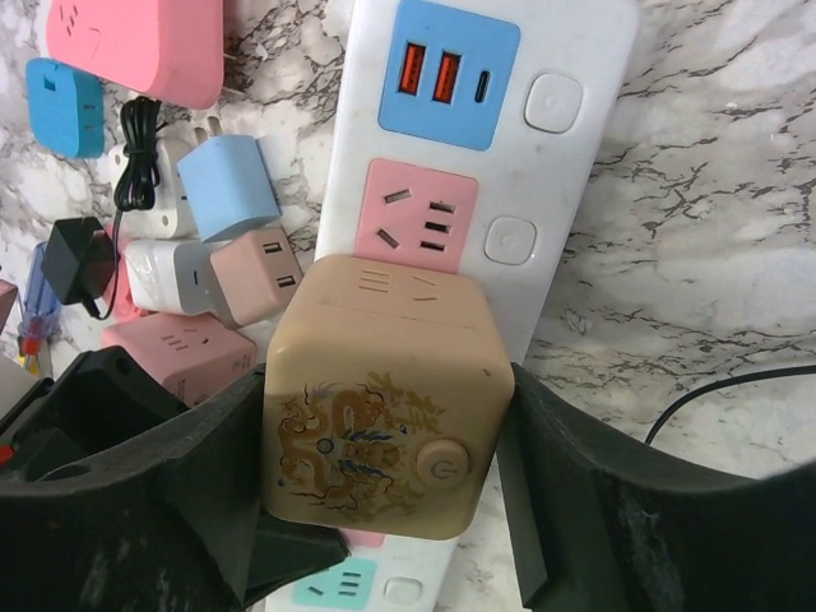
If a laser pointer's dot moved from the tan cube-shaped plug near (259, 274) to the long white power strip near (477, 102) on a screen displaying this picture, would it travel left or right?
right
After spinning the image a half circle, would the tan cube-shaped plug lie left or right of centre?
right
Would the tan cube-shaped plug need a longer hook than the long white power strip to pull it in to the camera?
yes
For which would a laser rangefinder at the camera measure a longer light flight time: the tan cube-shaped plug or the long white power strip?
the tan cube-shaped plug
